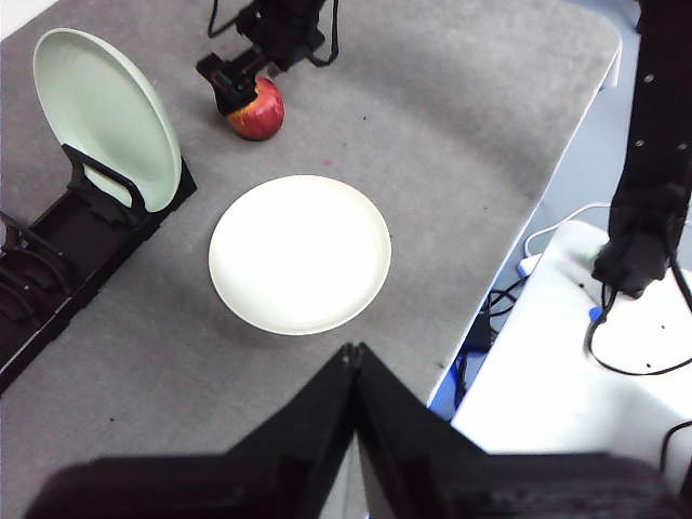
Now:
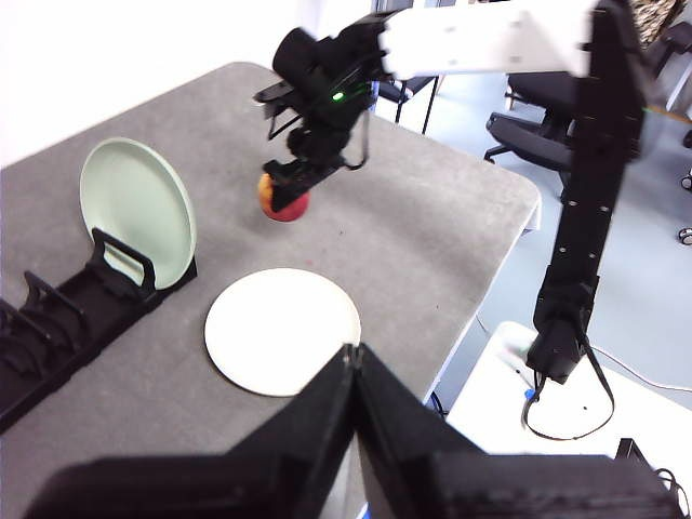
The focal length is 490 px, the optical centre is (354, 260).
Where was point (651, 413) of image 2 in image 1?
out of view
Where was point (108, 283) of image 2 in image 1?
[96, 208]
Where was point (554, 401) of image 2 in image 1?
[625, 319]
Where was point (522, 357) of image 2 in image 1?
[588, 267]
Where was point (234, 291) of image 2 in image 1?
[239, 208]
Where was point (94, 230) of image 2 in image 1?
[66, 147]
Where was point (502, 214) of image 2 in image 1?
[570, 73]
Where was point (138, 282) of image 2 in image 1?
[128, 206]
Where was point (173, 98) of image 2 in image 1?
out of view
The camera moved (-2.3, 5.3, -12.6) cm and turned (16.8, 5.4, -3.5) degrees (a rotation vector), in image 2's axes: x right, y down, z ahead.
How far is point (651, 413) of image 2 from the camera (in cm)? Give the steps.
Same point in image 1: out of view, so can't triangulate
Depth ≈ 63.2 cm
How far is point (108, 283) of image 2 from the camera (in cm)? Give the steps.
Same point in image 1: (96, 208)
Lens distortion: small
Without the rotation = (96, 208) rotated by (-16.8, -5.4, 3.5) degrees = (31, 336)
Parallax in x = 31 − 108 = -77 px
Pixels from centre = 31 − 354 = -323 px
Depth = (focal length × move right − pixels from centre × move ahead) / parallax = (490 × (-2.3) − (-323) × (-12.6)) / (-77) = (-1127 − 4069.8) / (-77) = -5196.8 / (-77) = 67.5 cm
